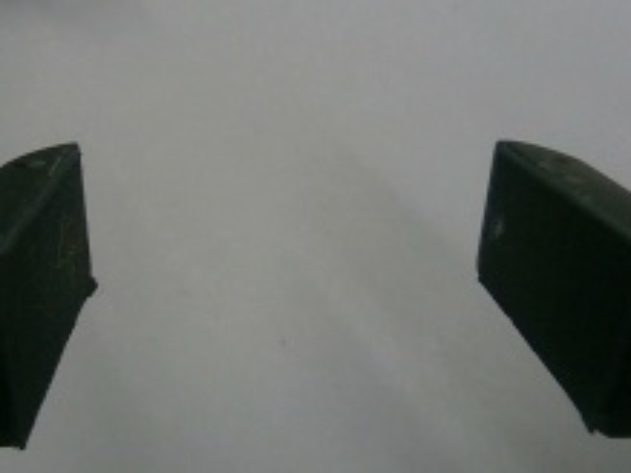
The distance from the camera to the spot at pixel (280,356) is 7.3 in.
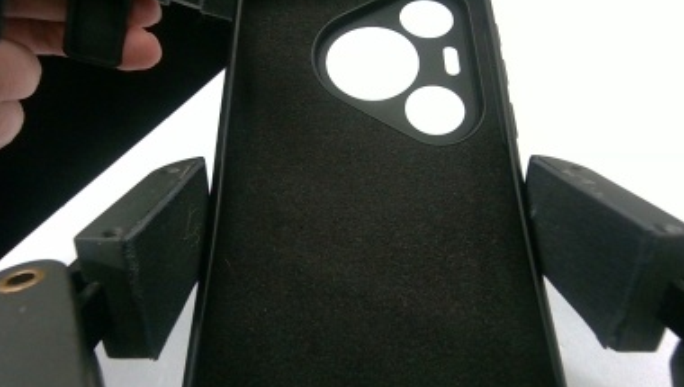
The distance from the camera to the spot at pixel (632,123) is 7.0 in.
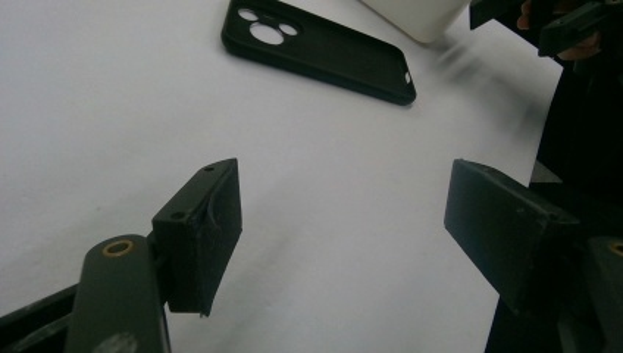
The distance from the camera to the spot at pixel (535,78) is 16.2 in.
